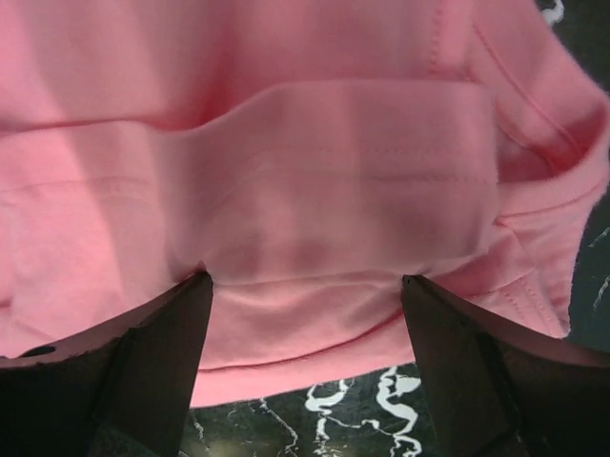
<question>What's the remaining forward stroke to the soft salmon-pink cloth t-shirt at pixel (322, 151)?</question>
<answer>11 mm</answer>
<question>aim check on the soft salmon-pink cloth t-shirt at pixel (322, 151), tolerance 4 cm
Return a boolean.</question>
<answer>false</answer>
